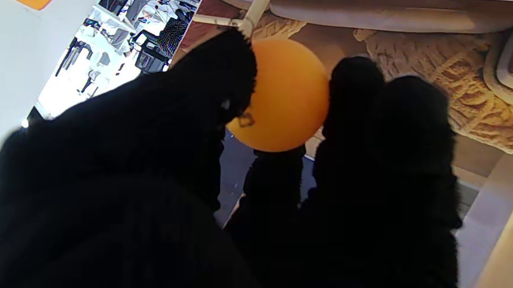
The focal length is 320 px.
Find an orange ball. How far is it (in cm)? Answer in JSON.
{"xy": [283, 118], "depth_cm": 10.7}
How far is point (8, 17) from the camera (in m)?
0.899
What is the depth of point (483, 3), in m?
0.462
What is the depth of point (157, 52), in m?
3.764
